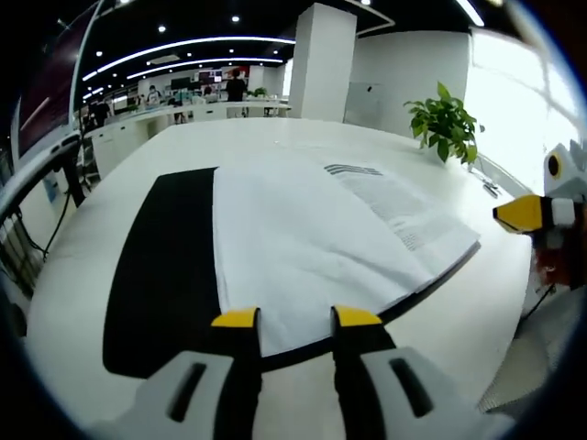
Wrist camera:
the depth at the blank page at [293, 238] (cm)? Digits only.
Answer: 18.5
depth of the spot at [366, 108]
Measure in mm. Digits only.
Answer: 2805
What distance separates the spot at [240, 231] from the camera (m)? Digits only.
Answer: 0.187
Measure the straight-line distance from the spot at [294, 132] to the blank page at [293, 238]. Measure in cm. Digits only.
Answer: 54.5
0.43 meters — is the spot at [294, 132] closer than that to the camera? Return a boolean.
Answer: False
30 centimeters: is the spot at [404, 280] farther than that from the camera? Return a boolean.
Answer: False
